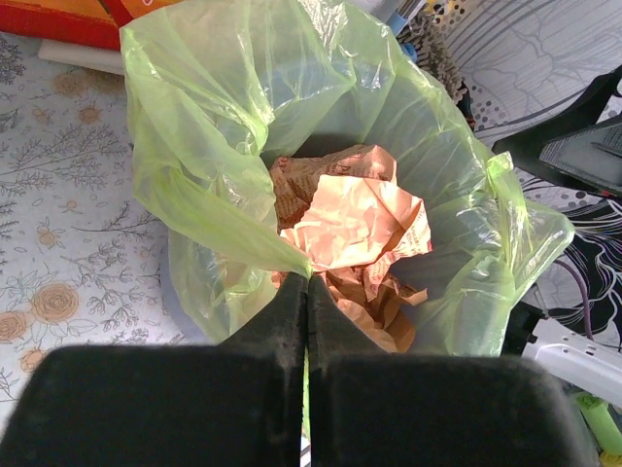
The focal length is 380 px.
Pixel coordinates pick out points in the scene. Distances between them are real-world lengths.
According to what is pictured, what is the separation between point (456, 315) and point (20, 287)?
0.40m

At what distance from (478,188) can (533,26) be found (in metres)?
0.66

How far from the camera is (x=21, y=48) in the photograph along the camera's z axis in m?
0.41

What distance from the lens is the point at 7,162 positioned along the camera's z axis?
382 mm

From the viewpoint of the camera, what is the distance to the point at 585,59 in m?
0.67

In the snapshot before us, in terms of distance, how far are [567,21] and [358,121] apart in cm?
66.1

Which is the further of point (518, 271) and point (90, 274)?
point (90, 274)

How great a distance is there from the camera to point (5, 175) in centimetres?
37.9

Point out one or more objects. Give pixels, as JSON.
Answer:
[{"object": "bag", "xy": [214, 117]}]

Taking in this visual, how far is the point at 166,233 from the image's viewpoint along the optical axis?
1.459 feet

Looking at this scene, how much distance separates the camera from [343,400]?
36 mm

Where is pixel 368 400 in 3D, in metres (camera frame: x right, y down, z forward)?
(0.005, 0.014, 0.032)

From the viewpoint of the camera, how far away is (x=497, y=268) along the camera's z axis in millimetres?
251

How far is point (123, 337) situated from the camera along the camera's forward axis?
40.8 cm

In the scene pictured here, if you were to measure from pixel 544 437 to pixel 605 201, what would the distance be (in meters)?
0.87

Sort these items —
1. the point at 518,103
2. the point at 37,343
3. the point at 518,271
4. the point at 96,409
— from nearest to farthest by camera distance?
1. the point at 96,409
2. the point at 518,271
3. the point at 37,343
4. the point at 518,103

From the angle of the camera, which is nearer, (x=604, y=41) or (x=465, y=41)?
(x=604, y=41)

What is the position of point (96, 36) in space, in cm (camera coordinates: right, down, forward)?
(-23.3, -22.2, 40.5)
